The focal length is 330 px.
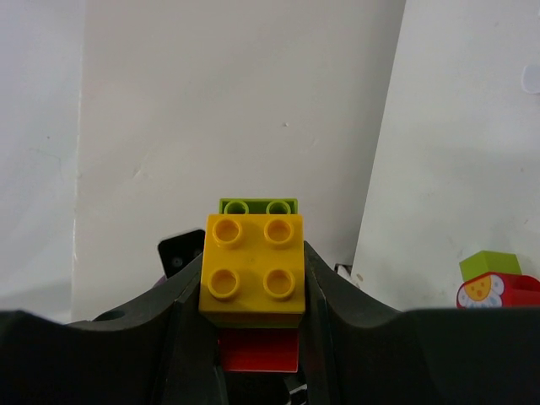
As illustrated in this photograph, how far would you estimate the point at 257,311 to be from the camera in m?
0.099

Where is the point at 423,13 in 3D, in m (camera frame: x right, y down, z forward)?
(0.226, -0.285, 0.491)

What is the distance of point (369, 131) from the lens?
26.14 inches

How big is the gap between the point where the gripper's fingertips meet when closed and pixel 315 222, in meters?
0.556

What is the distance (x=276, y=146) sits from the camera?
2.142 ft

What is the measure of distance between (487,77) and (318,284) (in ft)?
1.185

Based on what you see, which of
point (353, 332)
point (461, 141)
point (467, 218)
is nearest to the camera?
point (353, 332)

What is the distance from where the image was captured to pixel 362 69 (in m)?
0.637

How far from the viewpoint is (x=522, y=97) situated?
294 millimetres

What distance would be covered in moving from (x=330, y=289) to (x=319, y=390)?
0.080 feet

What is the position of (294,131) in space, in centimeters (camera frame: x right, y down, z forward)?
(4.5, -14.3, 65.1)

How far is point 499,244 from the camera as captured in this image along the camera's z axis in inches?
11.88

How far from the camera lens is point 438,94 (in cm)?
42.8

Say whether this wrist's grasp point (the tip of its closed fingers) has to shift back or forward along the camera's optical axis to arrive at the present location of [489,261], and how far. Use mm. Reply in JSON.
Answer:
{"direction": "forward", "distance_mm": 124}

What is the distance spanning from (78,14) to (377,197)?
2.060 ft

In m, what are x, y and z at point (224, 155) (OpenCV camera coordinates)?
(-0.092, -0.095, 0.645)

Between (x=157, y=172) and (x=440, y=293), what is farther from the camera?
(x=157, y=172)

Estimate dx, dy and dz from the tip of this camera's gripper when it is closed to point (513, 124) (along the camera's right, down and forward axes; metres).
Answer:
(0.226, -0.093, 0.152)

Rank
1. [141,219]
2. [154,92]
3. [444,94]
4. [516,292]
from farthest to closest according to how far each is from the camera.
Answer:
[141,219] > [154,92] > [444,94] > [516,292]

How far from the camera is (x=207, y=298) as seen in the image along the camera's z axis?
100 mm

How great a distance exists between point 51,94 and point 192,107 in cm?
27.6

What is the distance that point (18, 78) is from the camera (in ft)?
2.026

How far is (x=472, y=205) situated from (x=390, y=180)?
0.201 m

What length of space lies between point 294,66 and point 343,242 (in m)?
0.369

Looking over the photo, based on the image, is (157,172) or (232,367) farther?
(157,172)

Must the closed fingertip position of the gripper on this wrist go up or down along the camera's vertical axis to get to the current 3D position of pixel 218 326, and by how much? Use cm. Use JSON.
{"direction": "down", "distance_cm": 2.3}
